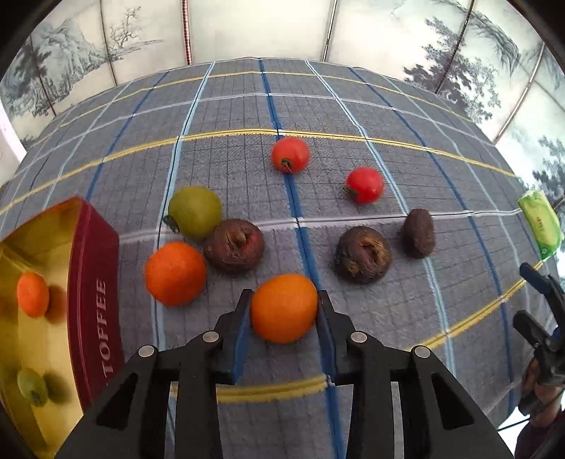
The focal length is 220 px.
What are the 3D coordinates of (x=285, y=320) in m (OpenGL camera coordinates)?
(0.001, -0.039, -0.099)

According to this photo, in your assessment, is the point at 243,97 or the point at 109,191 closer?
the point at 109,191

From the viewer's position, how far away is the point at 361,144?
0.714ft

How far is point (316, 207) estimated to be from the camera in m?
0.167

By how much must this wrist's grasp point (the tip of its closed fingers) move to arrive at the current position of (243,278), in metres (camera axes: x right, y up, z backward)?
(-0.025, 0.010, -0.005)

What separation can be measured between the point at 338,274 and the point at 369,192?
69 millimetres

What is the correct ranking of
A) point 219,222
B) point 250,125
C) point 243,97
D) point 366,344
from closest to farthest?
point 366,344 < point 219,222 < point 250,125 < point 243,97

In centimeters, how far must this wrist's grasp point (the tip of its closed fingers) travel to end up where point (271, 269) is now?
2.0

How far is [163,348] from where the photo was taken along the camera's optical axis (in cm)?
10.8

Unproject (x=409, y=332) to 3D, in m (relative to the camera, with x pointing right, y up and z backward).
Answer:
(0.090, -0.066, -0.126)

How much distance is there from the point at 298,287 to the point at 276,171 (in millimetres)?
114

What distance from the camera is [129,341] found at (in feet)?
0.345

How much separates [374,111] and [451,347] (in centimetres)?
31.8

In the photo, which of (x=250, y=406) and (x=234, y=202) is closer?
(x=250, y=406)

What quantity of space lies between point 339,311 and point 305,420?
74 mm

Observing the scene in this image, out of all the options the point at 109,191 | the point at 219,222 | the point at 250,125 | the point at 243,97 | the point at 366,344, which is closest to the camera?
the point at 366,344

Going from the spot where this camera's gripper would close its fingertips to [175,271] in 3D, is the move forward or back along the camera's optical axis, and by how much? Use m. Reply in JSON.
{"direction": "back", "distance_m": 0.030}

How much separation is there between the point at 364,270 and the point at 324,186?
0.085 meters

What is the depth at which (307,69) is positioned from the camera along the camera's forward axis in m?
0.338

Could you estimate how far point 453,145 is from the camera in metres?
0.269

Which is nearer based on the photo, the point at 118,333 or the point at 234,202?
the point at 118,333

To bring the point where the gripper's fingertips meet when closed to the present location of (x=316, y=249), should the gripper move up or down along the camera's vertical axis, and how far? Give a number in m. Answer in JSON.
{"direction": "up", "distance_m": 0.028}

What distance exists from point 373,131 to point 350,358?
0.857 ft

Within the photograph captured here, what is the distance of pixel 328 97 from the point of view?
26.9 centimetres

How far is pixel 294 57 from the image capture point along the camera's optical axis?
0.588 metres

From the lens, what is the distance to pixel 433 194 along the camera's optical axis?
194mm

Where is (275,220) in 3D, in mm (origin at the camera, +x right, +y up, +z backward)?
(-6, 14, -158)
